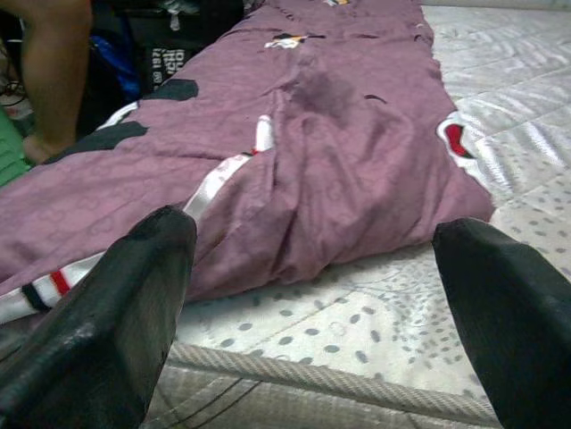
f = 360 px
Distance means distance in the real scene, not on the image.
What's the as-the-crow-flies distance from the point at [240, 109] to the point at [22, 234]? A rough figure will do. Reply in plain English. The distance from the point at [240, 109] to the point at [22, 234] is 269 mm.
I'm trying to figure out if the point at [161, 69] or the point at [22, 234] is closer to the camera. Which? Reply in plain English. Of the point at [161, 69] and the point at [22, 234], the shallower in depth is the point at [22, 234].
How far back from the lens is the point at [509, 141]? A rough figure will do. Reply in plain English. The range from the camera to the point at [509, 141] is 443 mm.
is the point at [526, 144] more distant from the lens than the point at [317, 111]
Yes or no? Yes
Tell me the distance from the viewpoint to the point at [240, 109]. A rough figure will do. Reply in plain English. The z-distance from the camera to the point at [240, 109] is 438 mm.
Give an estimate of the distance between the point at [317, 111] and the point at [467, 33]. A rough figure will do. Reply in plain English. Taking depth into account, the point at [317, 111] and the point at [467, 33] are 830 mm apart.
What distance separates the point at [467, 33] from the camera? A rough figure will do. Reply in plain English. The camera sees the point at [467, 33] at a depth of 895 mm.
